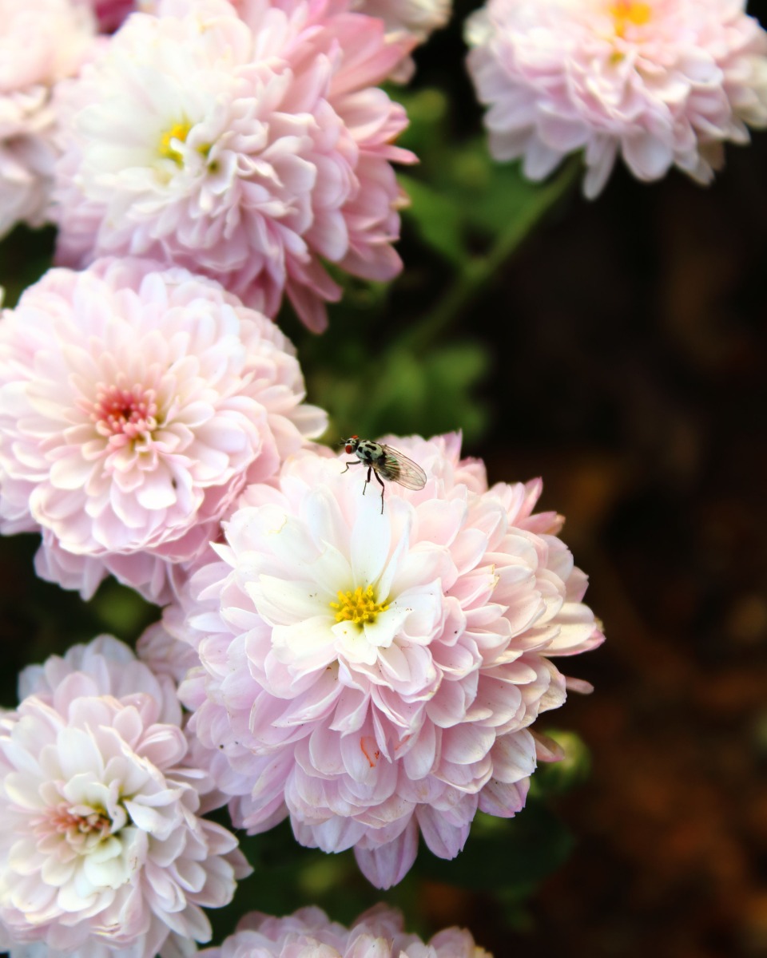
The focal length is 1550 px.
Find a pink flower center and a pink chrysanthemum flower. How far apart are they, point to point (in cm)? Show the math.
Pink flower center: pixel (75, 825), depth ≈ 15.7 cm
Pink chrysanthemum flower: pixel (380, 655), depth ≈ 14.2 cm
Offset across the image ≈ 3.6 cm
Depth offset = 15.7 − 14.2 = 1.5 cm
Straight-line distance = √(offset across the image² + depth offset²) = √(3.6² + 1.5²) = 3.9 cm
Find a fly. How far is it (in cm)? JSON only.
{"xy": [383, 465], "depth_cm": 14.6}
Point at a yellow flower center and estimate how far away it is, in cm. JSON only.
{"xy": [358, 605], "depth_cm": 14.7}
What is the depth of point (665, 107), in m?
0.17
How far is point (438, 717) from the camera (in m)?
0.14
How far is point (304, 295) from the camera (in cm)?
17.2
